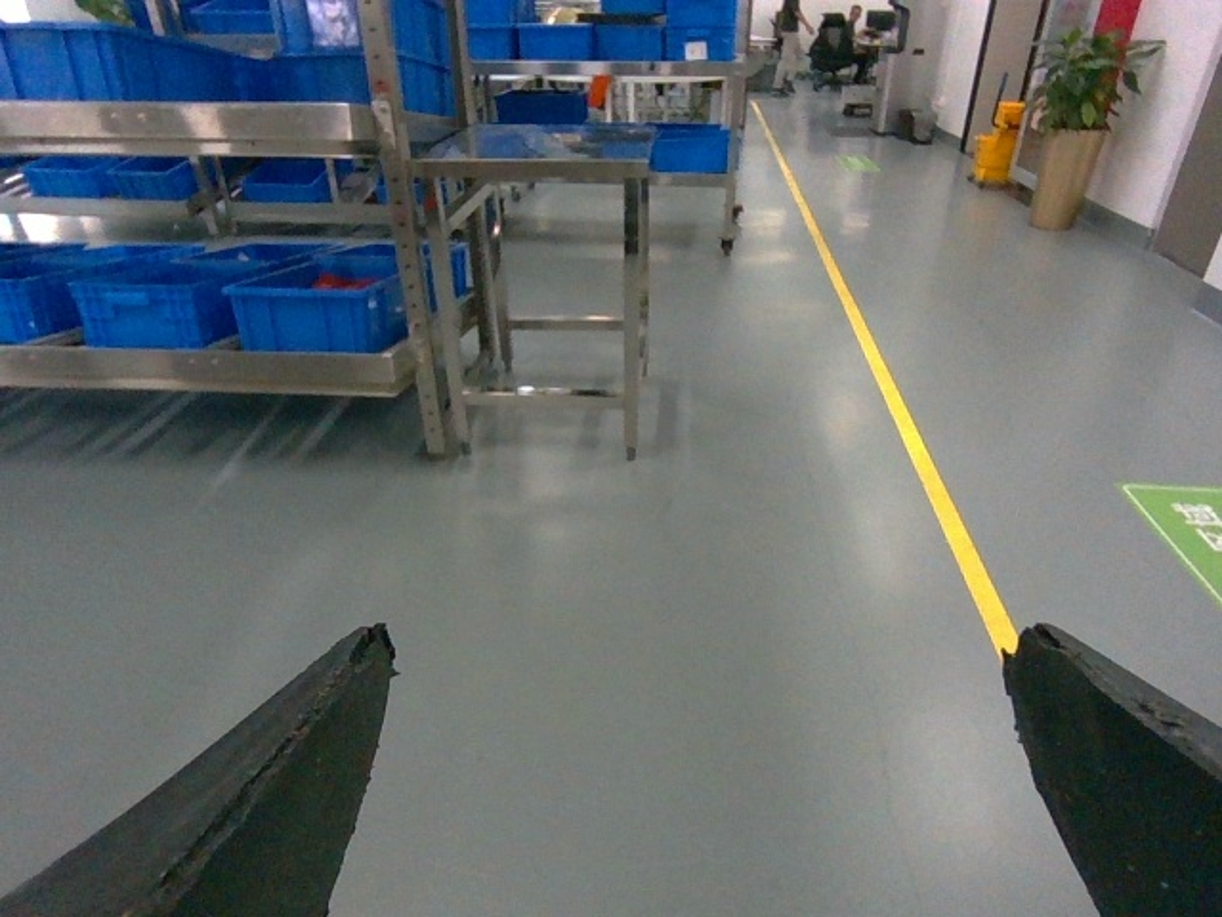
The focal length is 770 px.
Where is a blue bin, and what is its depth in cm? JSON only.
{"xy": [281, 314], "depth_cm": 182.8}
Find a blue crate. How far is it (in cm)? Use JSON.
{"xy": [167, 306], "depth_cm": 187.2}
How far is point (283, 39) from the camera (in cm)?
192.9
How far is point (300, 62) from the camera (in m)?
1.959
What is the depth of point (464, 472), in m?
2.077
